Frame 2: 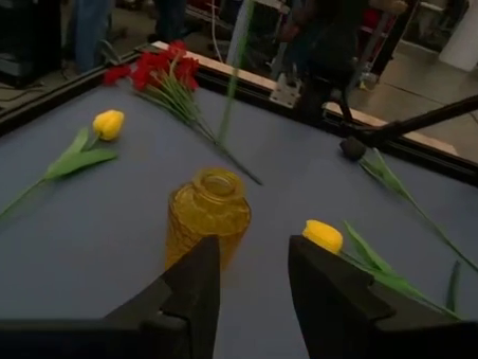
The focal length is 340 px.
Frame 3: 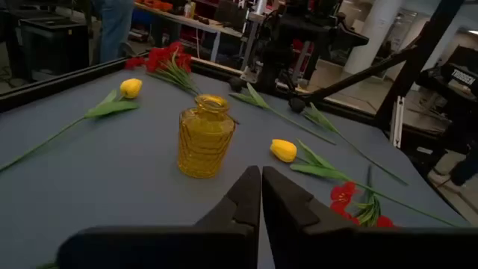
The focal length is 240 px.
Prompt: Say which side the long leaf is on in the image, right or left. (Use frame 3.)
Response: left

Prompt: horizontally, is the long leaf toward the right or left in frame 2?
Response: left

